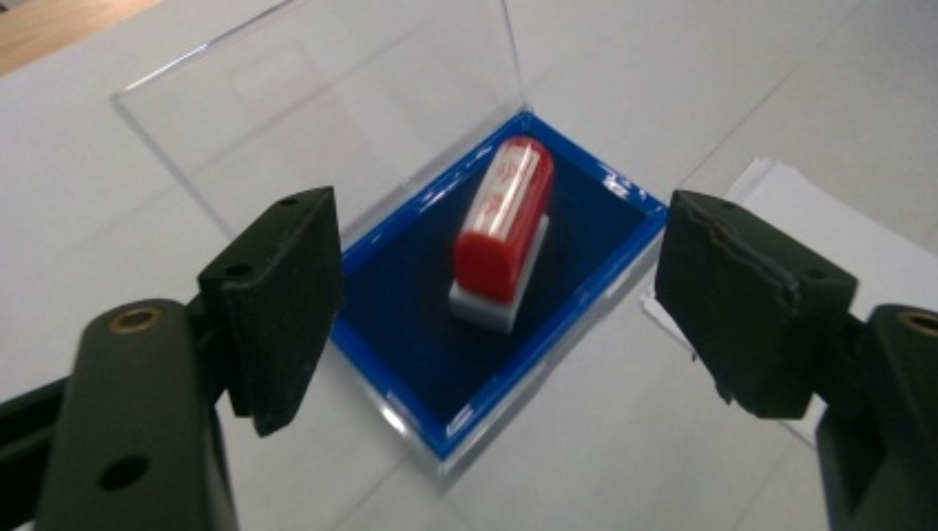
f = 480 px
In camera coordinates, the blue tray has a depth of 6.6 inches.
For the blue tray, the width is 3.2 inches.
